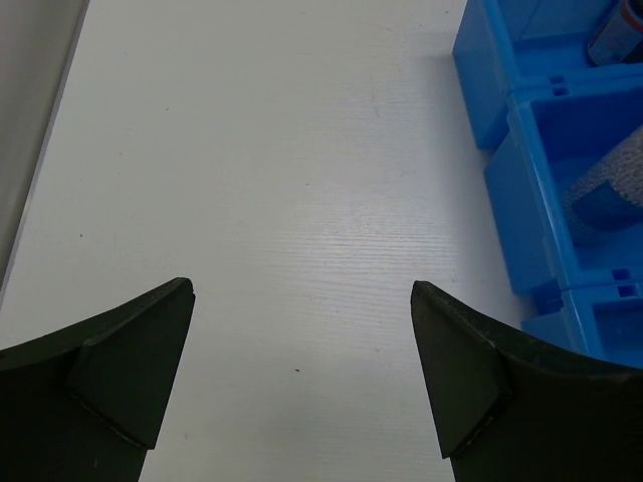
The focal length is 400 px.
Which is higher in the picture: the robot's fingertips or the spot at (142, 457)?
the robot's fingertips

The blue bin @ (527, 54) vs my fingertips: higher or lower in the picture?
higher

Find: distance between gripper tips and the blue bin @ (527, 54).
roughly 43.3 centimetres

